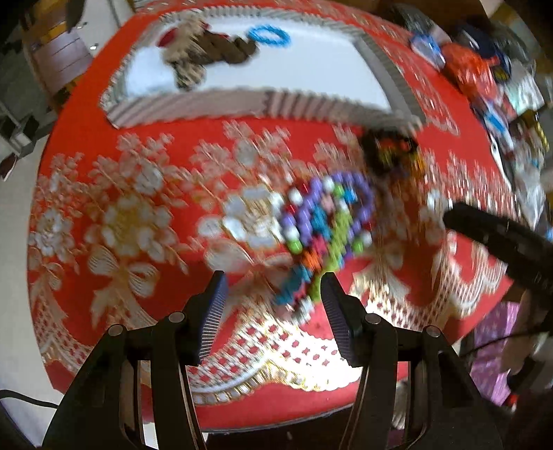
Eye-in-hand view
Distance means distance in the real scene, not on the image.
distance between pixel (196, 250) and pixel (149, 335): 8.0 centimetres.
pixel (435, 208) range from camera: 19.6 centimetres.
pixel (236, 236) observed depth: 15.0 centimetres.
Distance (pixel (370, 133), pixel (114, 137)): 25.6 centimetres.
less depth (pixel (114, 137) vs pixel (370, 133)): Pixel (114, 137).
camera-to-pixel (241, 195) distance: 15.8 centimetres.
